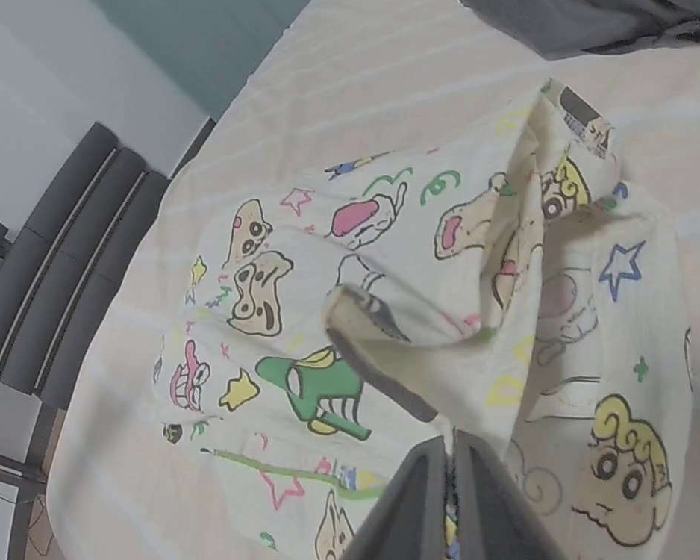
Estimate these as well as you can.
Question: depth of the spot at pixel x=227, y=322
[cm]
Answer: Close to 19.6 cm.

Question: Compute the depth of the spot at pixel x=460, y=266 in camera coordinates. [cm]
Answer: About 12.5 cm from the camera.

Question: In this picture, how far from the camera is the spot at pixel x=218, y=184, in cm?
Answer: It's about 47.2 cm away.

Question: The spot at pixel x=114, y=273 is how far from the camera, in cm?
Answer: Roughly 169.7 cm from the viewpoint.

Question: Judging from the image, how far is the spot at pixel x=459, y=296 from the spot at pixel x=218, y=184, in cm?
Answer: Around 42.1 cm.

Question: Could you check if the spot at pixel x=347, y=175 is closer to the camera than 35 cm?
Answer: yes

